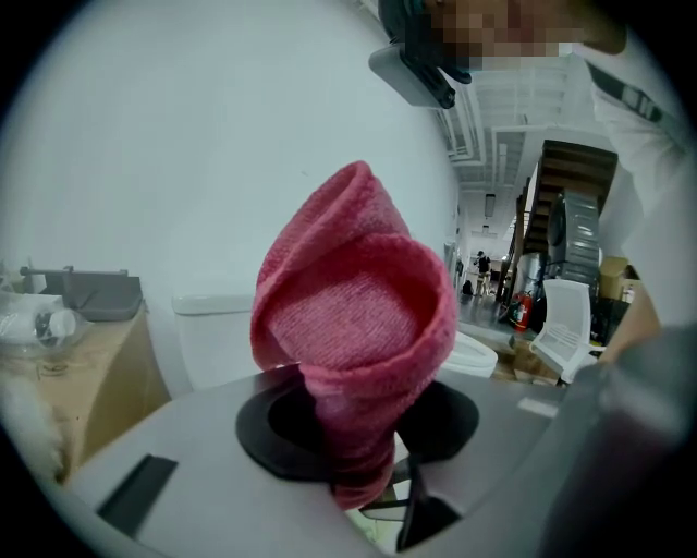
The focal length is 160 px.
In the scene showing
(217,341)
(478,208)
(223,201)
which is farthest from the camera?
(478,208)

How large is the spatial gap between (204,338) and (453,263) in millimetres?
2631

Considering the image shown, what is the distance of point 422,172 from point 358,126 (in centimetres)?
82.9

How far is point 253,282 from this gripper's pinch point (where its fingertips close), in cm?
42.2

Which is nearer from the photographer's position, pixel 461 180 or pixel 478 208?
pixel 461 180

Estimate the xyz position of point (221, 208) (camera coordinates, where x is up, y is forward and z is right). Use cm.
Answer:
(17.2, 33.3, -32.0)

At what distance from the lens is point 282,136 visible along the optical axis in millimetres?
398

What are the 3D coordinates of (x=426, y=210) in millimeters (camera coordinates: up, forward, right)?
(599, 1345, 691)

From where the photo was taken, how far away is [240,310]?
221 millimetres

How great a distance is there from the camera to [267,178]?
40.1 centimetres

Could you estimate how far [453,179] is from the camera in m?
2.26

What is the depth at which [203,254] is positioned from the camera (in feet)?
1.05

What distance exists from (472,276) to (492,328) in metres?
4.09

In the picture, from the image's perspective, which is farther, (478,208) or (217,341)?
(478,208)

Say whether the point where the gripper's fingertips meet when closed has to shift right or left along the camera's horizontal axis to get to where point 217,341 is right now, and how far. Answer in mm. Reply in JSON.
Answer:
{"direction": "left", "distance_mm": 209}

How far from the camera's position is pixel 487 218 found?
358.8 centimetres

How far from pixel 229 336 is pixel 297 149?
0.56m

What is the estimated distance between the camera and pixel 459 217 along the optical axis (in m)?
2.98

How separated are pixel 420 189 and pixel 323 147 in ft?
3.31

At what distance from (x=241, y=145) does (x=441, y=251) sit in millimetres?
2257

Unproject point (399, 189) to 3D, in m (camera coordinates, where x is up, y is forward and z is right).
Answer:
(0.553, 0.935, 0.310)

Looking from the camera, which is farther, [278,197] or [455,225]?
[455,225]

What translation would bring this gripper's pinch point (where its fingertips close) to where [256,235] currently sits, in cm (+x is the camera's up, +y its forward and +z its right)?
(16.8, 30.4, -26.6)

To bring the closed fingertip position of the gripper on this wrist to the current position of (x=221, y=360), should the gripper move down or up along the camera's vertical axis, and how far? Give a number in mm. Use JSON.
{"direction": "down", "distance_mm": 80}

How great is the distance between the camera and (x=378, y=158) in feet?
2.44

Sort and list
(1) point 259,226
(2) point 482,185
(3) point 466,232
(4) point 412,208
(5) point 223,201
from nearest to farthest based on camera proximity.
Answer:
(5) point 223,201 < (1) point 259,226 < (4) point 412,208 < (2) point 482,185 < (3) point 466,232

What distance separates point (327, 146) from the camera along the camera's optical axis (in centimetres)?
52.1
